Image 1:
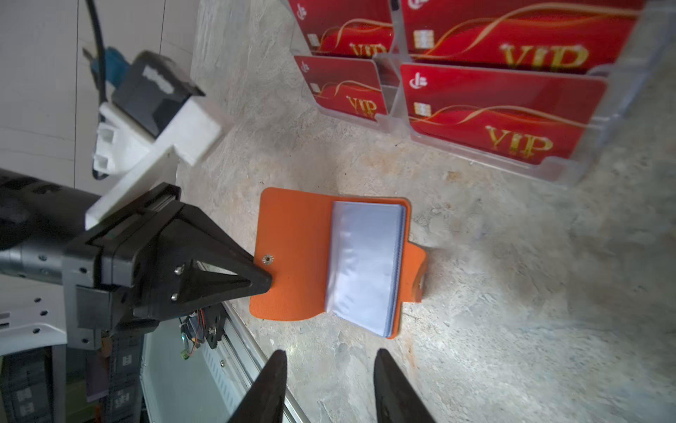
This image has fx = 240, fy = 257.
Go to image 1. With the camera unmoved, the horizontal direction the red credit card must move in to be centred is left.
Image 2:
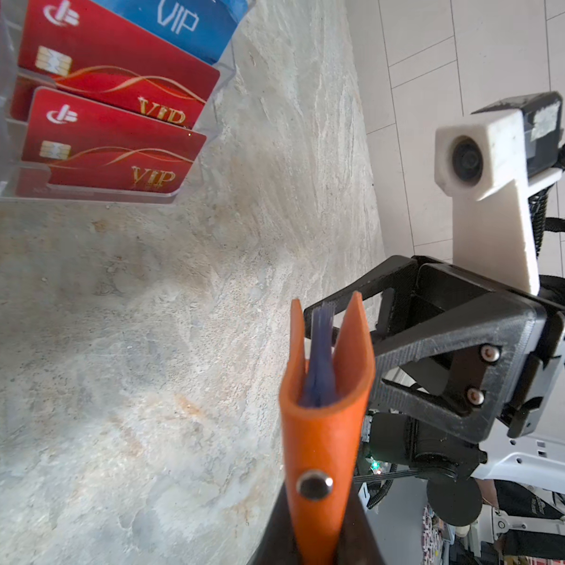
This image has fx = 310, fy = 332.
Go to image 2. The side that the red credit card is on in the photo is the left.
